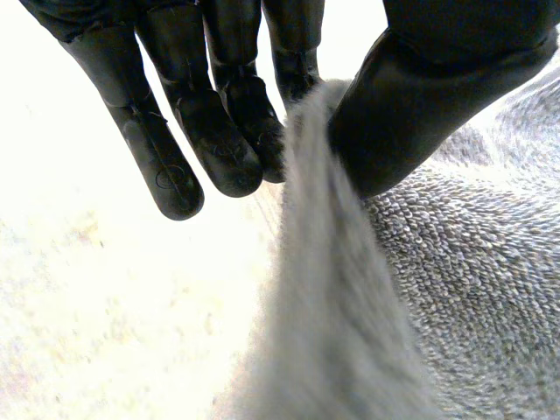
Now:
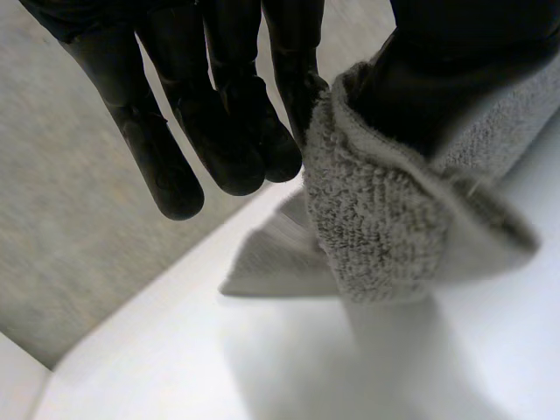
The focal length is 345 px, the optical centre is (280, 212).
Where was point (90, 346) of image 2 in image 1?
out of view
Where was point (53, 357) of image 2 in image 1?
out of view
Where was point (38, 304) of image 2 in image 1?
out of view
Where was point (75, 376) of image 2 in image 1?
out of view
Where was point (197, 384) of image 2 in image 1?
out of view
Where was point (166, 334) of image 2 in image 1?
out of view
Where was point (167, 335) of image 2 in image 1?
out of view
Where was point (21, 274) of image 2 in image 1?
out of view
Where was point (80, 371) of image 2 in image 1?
out of view
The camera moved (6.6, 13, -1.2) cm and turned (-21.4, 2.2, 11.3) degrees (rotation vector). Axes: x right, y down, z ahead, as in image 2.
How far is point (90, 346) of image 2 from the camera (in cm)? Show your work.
Same point in image 1: out of view, so can't triangulate
Depth ≈ 51.7 cm
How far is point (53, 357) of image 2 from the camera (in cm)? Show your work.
Same point in image 1: out of view, so can't triangulate
Depth ≈ 54.4 cm
